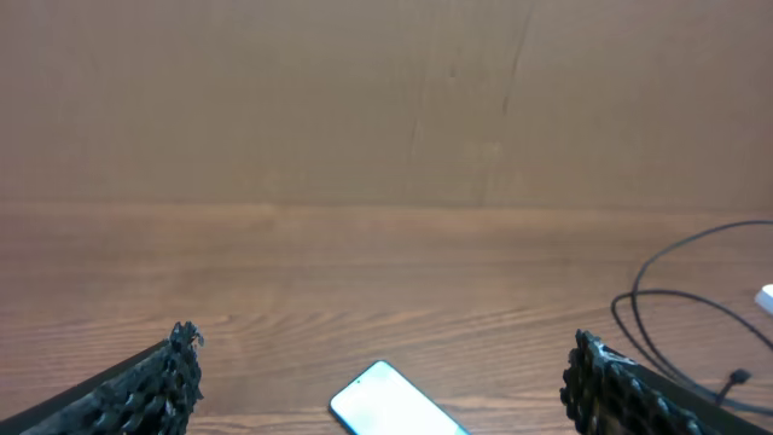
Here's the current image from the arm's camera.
Is the phone at [379, 406] less than 0.1 m away from the gripper tips or not? No.
